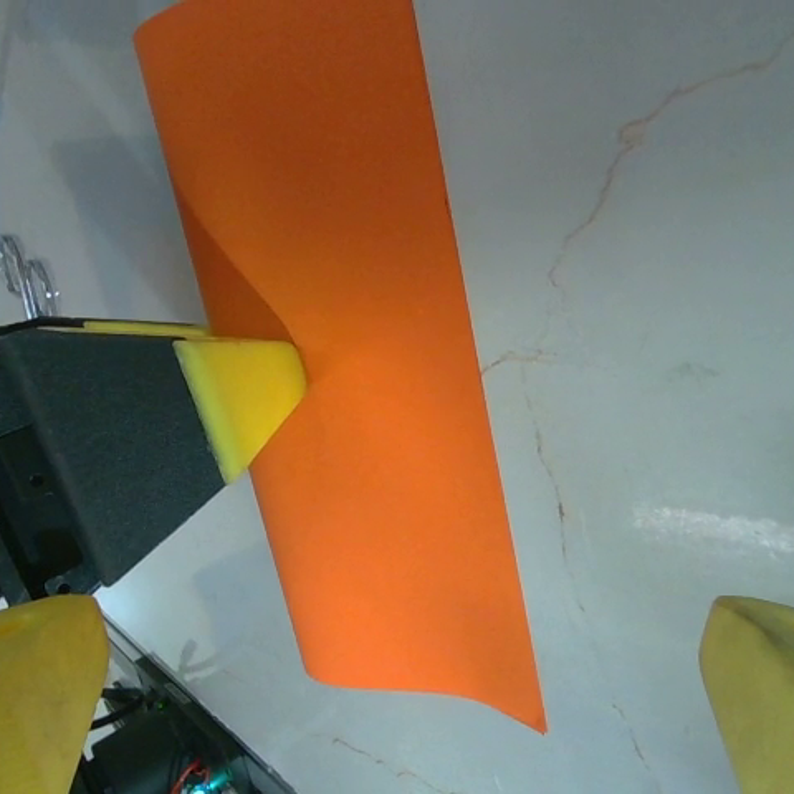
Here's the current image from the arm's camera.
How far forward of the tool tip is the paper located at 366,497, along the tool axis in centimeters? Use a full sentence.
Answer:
Depth-wise, along the approach, the paper located at 366,497 lies in front of the fingers by 9.5 centimetres.
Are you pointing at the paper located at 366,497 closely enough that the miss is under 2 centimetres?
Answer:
No.
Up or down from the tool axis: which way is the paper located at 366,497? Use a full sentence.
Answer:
To aim directly at the paper located at 366,497, the end effector must shift, in its own frame, down.
